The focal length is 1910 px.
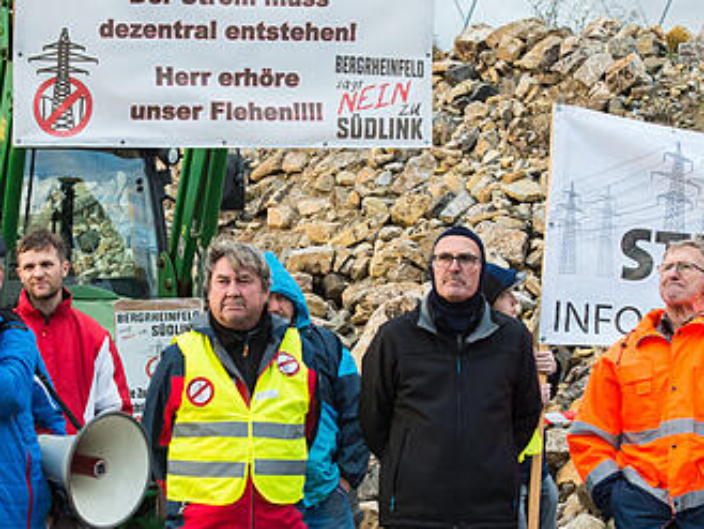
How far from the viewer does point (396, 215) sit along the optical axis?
2039cm

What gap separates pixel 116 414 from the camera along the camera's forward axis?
6.51 meters

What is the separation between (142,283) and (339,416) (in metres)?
3.83

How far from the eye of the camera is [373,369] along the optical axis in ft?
22.9

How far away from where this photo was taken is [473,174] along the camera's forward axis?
69.1ft

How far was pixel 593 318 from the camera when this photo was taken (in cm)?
1009

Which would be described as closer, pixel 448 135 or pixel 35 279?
pixel 35 279

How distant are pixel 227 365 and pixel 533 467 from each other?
2547 mm

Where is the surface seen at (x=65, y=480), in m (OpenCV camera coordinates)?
(-0.93, 0.70, 6.15)

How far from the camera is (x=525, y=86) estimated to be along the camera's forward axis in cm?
2323

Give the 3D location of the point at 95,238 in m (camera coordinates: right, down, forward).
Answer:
(-1.48, -0.15, 11.01)

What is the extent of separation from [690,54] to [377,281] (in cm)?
692

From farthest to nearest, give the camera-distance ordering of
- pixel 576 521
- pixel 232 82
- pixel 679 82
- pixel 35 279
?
pixel 679 82
pixel 576 521
pixel 232 82
pixel 35 279

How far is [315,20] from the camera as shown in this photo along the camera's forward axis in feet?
34.1

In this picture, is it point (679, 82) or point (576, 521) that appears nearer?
point (576, 521)

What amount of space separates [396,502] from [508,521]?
0.40m

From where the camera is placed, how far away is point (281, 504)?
22.0ft

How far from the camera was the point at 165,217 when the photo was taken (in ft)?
38.3

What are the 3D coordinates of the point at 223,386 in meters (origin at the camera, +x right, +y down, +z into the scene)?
(-0.46, 0.44, 6.81)

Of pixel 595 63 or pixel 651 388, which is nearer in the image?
pixel 651 388

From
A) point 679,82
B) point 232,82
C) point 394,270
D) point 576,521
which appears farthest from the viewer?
point 679,82

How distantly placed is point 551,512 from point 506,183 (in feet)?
35.9

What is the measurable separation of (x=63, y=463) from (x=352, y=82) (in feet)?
15.3
